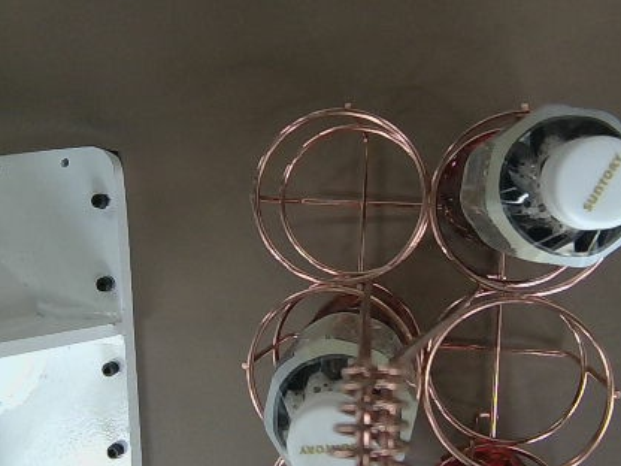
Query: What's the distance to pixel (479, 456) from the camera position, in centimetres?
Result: around 41.7 cm
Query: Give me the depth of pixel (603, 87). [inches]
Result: around 16.5 in
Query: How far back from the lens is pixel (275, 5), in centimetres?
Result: around 46.8 cm
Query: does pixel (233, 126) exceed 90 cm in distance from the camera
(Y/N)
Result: N
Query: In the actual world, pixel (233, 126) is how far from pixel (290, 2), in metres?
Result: around 0.090 m
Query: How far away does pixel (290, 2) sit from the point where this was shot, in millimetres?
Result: around 465 mm
